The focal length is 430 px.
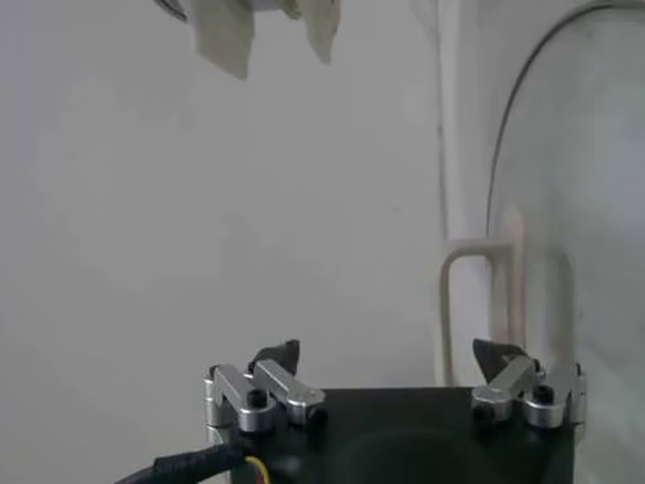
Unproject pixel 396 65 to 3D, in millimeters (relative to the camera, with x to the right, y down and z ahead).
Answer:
(101, -241, 587)

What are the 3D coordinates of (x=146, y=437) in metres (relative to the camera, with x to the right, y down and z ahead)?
(-0.274, 0.306, 0.697)

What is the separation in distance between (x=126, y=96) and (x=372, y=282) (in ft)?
1.425

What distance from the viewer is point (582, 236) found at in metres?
0.206

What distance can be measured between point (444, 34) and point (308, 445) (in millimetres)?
509

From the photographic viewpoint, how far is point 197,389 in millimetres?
678

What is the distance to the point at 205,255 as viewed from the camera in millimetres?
651

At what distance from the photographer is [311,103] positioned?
23.92 inches

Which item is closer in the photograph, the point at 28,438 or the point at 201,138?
the point at 201,138

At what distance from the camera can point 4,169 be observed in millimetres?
661

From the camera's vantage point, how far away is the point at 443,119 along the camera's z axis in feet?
1.843

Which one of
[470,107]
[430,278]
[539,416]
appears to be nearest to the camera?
[539,416]

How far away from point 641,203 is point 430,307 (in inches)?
18.90

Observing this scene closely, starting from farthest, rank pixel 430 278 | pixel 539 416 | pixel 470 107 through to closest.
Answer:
pixel 430 278
pixel 470 107
pixel 539 416

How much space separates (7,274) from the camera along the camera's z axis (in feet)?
2.233

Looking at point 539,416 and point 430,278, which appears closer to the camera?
point 539,416

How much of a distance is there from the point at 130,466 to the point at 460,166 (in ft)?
2.215

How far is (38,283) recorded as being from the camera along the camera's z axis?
0.679 meters

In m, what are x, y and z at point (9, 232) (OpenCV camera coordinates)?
(-0.455, -0.014, 0.672)

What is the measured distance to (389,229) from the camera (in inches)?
24.30

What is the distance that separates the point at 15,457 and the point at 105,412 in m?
0.169

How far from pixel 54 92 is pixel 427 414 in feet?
2.280
